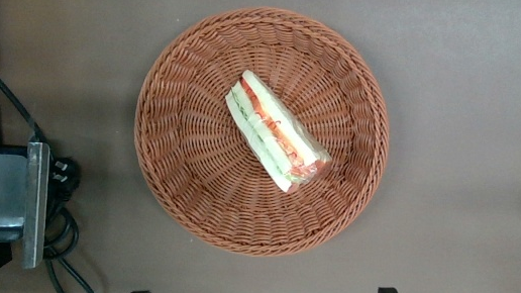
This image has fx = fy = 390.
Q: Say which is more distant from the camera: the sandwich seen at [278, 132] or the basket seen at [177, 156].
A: the basket
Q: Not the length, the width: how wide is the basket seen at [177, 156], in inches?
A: 11.5 in
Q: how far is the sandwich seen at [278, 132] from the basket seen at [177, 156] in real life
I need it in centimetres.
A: 15.9 cm
